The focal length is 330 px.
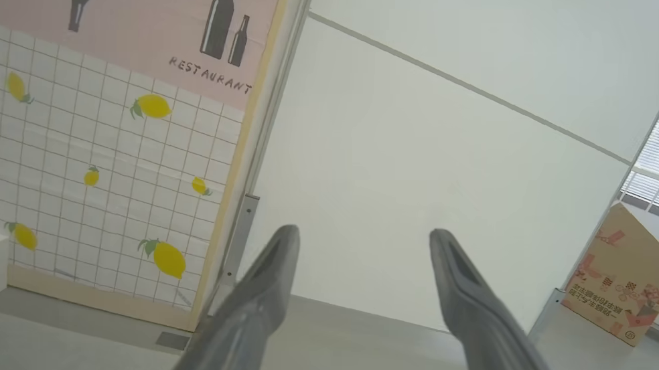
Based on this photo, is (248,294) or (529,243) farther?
(529,243)

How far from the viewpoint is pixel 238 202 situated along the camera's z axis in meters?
0.95

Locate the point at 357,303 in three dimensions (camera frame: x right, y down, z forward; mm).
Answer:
(97, 408, 1112)

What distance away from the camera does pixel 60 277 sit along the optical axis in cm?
85.4

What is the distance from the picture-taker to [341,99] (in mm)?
950

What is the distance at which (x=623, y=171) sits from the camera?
103.9 cm

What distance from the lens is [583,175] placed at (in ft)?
3.42

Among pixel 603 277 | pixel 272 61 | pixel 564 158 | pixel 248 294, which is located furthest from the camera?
pixel 603 277

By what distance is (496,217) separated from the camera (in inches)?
41.77

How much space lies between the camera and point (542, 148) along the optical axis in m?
1.01

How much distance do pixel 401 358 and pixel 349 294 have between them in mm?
307

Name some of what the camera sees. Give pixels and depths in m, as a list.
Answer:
- cardboard box (627, 280): 1.771 m

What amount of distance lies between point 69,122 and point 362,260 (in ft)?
2.77

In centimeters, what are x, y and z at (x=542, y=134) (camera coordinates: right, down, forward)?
(67.1, -15.9, 100.4)

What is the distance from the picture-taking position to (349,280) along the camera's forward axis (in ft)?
3.57

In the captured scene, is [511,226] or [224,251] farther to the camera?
[511,226]

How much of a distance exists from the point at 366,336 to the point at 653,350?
6.660 feet

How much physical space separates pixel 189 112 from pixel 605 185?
4.240 ft
